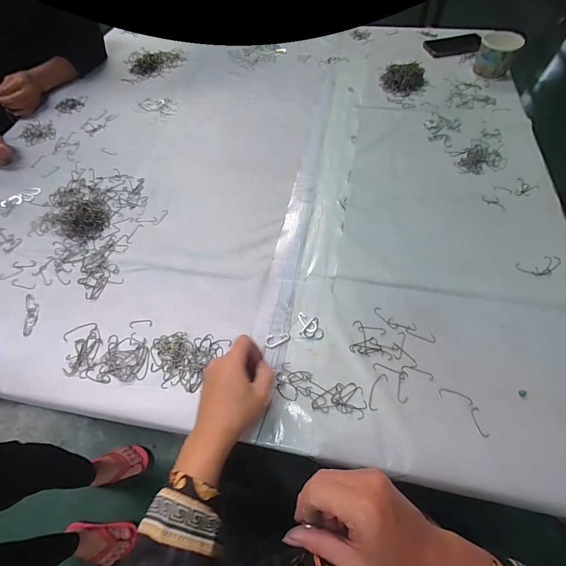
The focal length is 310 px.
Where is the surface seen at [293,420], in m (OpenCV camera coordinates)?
(0.013, 0.177, 0.401)

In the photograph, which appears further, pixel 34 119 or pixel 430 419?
pixel 34 119

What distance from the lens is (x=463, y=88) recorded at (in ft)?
2.544

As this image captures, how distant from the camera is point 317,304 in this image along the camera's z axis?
48.4 centimetres

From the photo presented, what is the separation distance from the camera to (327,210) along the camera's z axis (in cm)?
58.7

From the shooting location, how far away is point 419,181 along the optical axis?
2.010 feet

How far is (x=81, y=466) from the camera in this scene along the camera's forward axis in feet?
3.101

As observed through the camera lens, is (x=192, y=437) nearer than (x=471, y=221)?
Yes

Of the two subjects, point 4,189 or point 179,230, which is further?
point 4,189

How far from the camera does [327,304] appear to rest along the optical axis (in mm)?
483

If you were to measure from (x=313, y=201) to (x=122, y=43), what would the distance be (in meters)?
0.928

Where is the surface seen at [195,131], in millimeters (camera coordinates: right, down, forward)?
(-208, -360, 739)

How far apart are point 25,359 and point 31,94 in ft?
2.390

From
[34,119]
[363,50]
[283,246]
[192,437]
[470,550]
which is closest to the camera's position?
[470,550]

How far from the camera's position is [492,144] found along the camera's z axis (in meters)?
0.655

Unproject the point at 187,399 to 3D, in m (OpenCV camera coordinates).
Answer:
(-0.128, 0.156, 0.417)

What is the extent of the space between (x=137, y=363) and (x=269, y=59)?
2.995 feet

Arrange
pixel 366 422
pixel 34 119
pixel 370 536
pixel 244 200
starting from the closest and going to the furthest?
1. pixel 370 536
2. pixel 366 422
3. pixel 244 200
4. pixel 34 119

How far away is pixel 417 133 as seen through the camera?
0.691 meters

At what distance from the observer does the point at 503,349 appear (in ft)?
1.396

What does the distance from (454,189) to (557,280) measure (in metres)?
0.231

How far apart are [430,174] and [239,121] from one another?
459 mm

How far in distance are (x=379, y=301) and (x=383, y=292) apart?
0.018 m
